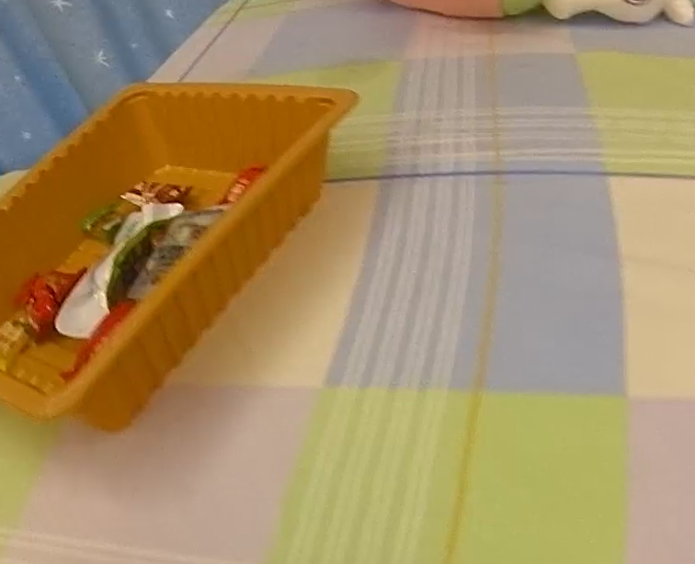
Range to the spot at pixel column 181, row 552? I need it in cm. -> 28.9 centimeters
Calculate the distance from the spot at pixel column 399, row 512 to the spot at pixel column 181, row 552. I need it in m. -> 0.102 meters
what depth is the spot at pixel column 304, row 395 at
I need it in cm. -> 34.1 centimeters
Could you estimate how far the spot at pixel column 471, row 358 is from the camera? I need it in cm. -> 33.5 centimeters
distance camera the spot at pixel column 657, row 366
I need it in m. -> 0.308 meters
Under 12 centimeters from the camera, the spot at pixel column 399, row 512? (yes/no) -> no
